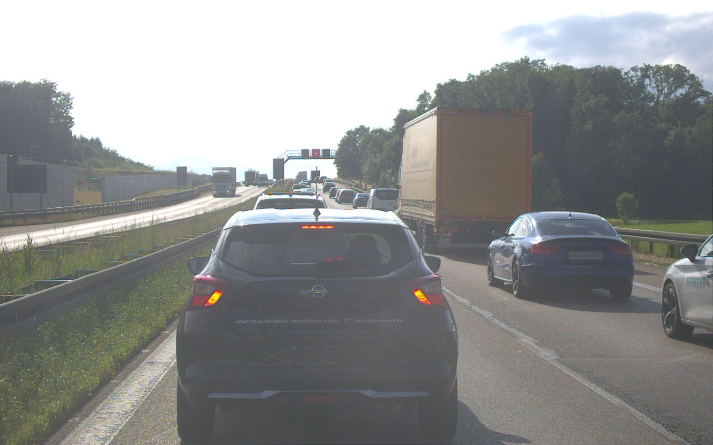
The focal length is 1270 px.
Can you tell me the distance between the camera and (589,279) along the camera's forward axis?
1927cm

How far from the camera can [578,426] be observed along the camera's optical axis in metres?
8.61

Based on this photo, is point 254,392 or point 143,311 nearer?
point 254,392

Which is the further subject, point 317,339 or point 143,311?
point 143,311

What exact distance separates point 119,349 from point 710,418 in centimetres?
571

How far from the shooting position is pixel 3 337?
30.6ft

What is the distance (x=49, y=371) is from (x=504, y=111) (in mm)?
24891

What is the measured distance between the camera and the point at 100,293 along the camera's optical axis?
1351 cm

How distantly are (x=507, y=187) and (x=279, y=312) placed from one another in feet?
88.3

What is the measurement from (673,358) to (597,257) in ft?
21.6

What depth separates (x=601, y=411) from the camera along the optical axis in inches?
365

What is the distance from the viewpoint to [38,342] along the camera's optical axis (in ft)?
34.0

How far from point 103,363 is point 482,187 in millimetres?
23557

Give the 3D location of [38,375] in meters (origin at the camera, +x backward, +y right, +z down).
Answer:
(-8.67, -2.15, 1.06)

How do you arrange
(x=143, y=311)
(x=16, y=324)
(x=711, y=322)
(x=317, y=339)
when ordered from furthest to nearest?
(x=143, y=311) > (x=711, y=322) > (x=16, y=324) > (x=317, y=339)

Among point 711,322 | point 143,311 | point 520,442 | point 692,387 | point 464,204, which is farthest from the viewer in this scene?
point 464,204

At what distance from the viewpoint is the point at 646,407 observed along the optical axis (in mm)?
9510

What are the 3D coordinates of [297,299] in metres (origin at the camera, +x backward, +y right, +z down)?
(-7.20, -0.32, 0.46)

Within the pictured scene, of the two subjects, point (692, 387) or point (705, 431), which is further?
point (692, 387)

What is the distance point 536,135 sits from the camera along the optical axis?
3368 centimetres

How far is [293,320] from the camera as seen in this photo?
7488mm

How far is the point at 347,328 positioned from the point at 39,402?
2.55m

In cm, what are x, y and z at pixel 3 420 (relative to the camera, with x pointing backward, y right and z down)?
(-799, -220, 127)
